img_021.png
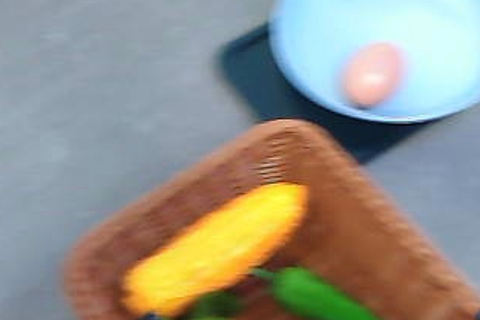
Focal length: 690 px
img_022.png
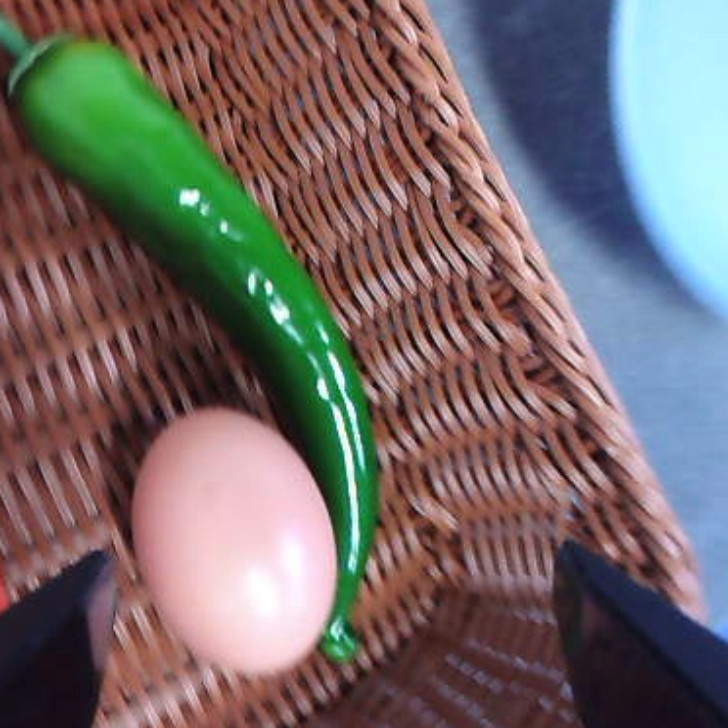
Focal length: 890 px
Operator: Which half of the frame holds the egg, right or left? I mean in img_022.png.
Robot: Left
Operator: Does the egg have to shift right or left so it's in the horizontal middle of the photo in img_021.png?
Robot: Left
